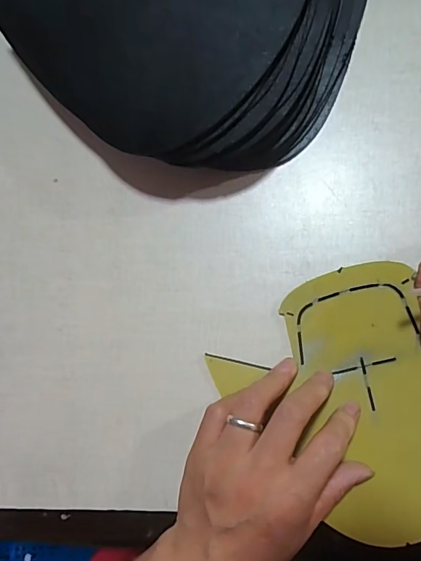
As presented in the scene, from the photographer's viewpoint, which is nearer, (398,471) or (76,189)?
(398,471)

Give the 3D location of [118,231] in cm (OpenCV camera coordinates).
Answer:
(-6.2, -3.2, 33.2)

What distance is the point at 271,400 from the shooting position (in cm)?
25.7

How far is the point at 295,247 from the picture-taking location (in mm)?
300

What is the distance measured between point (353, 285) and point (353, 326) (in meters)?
0.027

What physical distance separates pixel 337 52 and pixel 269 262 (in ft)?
0.471

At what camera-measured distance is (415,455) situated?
0.839 ft

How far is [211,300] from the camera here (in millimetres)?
307

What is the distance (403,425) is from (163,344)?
17.3cm

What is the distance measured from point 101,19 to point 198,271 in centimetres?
16.4

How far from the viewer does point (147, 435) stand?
306mm

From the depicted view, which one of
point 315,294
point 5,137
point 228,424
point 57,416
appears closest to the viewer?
point 228,424

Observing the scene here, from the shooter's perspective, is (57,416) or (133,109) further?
(57,416)

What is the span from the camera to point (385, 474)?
0.259m

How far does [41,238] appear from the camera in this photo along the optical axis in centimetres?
34.4

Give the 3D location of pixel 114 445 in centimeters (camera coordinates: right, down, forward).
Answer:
(-6.7, 12.0, 30.9)

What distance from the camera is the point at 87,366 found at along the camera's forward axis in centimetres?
32.4

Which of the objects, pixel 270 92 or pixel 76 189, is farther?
pixel 76 189

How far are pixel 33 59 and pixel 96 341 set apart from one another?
185mm

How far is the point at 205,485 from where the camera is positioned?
0.249 metres

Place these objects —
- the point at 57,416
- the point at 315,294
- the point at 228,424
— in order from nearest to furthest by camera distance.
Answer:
the point at 228,424 → the point at 315,294 → the point at 57,416

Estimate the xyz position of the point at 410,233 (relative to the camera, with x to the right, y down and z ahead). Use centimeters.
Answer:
(13.5, -3.0, 28.3)

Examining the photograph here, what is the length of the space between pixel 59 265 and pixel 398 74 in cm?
27.0
